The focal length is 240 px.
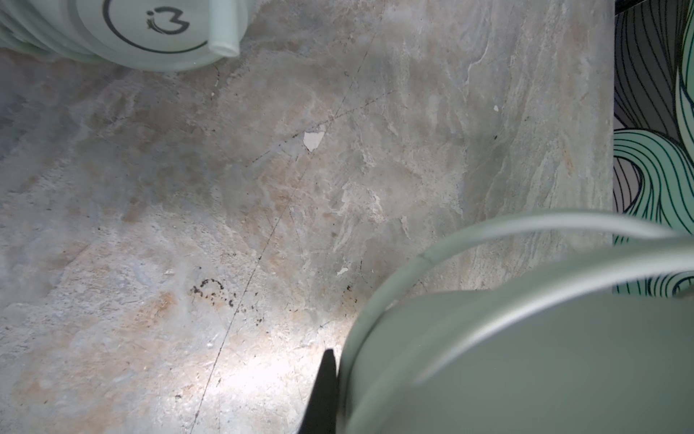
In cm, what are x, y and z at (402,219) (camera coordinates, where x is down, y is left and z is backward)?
(-0.3, -6.2, -25.2)

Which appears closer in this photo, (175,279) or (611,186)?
(175,279)

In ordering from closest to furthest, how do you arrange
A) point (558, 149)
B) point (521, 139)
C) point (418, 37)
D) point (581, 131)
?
point (418, 37), point (521, 139), point (558, 149), point (581, 131)

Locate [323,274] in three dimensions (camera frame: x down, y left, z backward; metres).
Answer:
(0.043, 0.016, -0.218)

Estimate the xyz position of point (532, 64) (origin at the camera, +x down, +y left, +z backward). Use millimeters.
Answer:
(-206, -264, -337)

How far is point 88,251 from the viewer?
0.508 ft

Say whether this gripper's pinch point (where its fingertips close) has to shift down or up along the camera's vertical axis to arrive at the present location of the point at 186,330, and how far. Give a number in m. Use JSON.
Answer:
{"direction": "down", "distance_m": 0.022}

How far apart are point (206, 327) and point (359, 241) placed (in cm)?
14.0

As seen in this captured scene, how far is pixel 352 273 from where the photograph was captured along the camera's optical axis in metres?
0.230

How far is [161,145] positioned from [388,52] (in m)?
0.216

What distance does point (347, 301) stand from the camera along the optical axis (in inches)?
8.98

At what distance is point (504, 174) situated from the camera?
12.45 inches

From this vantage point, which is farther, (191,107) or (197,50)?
(191,107)

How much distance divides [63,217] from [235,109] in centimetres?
12.5

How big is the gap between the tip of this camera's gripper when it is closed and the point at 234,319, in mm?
128

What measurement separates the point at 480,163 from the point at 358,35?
0.636ft

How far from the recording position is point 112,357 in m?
0.160

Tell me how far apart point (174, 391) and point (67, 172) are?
0.153 m

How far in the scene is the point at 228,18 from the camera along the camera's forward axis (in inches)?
3.13

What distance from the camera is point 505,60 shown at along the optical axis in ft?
1.028

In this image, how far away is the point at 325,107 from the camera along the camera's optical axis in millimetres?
216

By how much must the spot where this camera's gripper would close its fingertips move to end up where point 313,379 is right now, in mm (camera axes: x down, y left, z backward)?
(79, 25, -122)

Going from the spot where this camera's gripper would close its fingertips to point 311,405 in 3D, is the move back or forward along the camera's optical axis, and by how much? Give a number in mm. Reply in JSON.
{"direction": "back", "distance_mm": 31}

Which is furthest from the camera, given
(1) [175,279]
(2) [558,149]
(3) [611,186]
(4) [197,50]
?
(3) [611,186]

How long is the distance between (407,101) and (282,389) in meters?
0.279

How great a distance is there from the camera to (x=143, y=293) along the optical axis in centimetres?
16.6

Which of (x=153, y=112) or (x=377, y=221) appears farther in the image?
(x=377, y=221)
